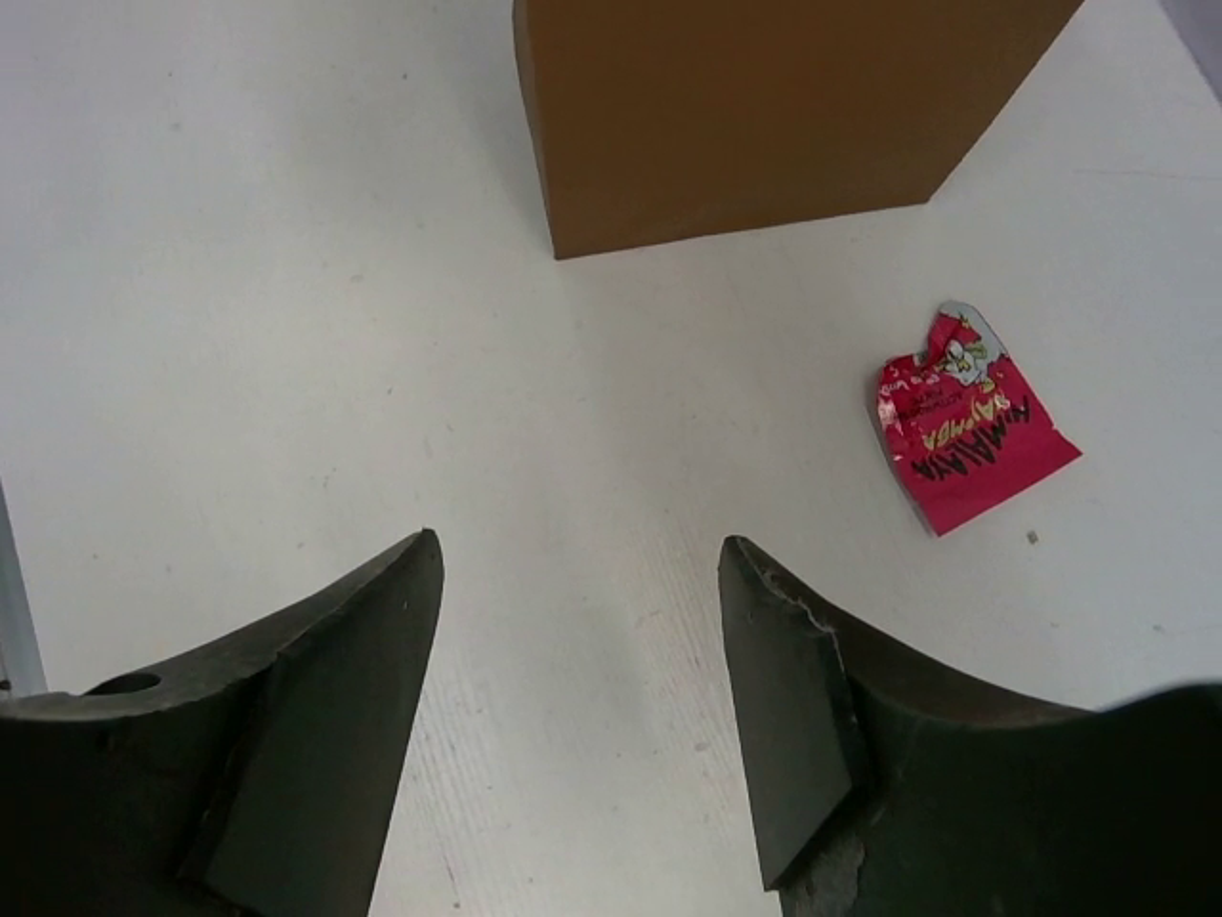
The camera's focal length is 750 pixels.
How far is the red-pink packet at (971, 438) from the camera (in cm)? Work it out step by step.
True size ~ 8.6 cm
Edge pixels: (915, 354), (1009, 495)
Size in pixels = sqrt((1009 - 915)**2 + (495 - 354)**2) = 169 px
Depth = focal length * true size / size in pixels = 750 * 8.6 / 169 = 38.2 cm
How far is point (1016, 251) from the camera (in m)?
0.407
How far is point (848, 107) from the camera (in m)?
0.319
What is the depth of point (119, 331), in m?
0.394
